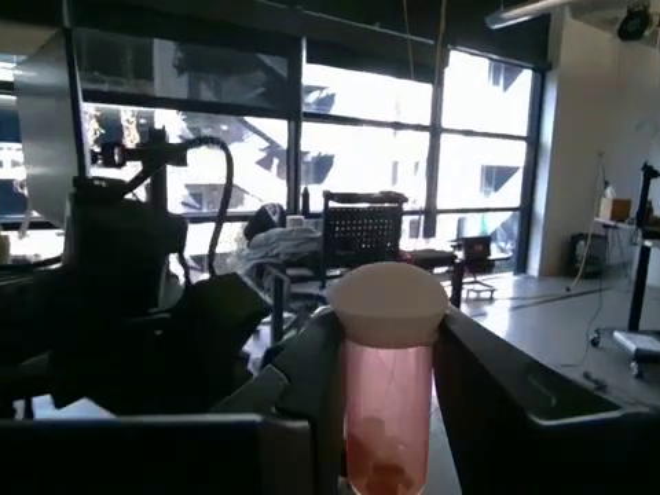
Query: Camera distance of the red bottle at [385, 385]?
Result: 0.10 metres
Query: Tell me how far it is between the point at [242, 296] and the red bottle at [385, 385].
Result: 0.19 metres
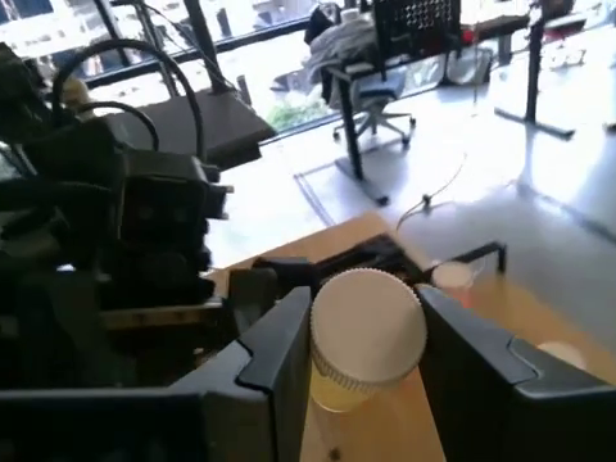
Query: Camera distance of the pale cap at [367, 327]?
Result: 0.09 metres
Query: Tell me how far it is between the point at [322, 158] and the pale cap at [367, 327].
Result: 3.17 metres
